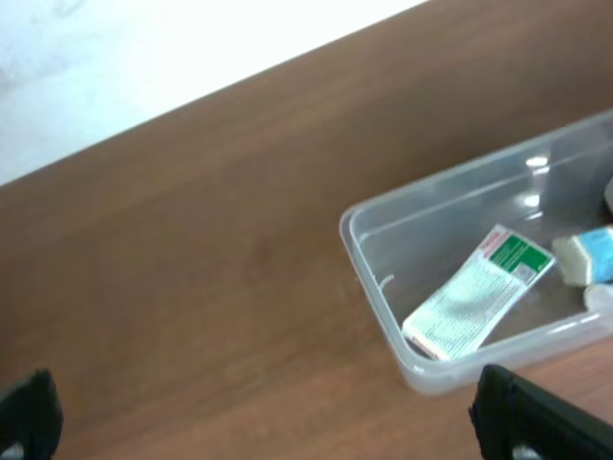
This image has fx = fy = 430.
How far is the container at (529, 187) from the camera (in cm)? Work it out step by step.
True span ≈ 15.9 cm
Edges: (512, 147), (582, 345)
Span in the image = √((582 − 512)² + (345 − 147)²) = 210 px
Distance = focal length × true span / span in the image = 430 × 15.9 / 210 = 32.6 cm
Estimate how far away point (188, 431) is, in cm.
35.6
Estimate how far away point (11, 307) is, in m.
0.48
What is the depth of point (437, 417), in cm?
32.0
